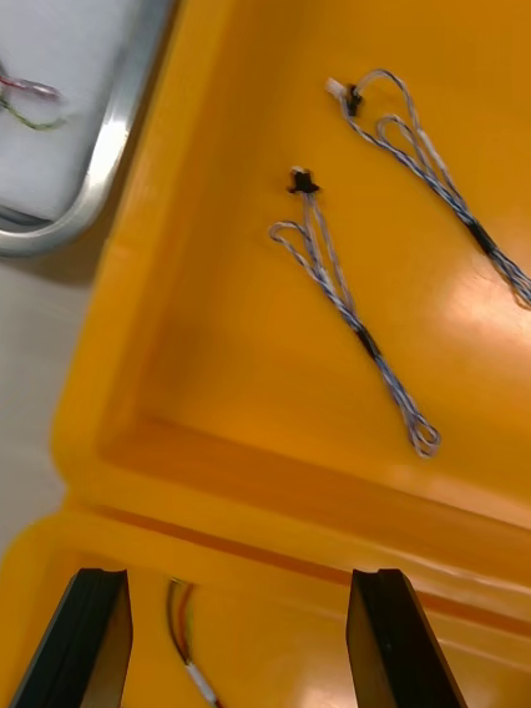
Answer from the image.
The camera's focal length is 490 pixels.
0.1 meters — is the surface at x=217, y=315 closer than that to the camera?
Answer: nope
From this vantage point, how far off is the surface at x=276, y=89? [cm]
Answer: It's about 22.9 centimeters away.
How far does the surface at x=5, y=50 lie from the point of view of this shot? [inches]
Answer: Close to 8.5 inches.
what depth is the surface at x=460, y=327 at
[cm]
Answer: Looks like 25.3 centimeters.
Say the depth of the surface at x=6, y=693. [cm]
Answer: About 18.3 centimeters from the camera.
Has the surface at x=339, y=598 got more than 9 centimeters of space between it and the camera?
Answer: yep
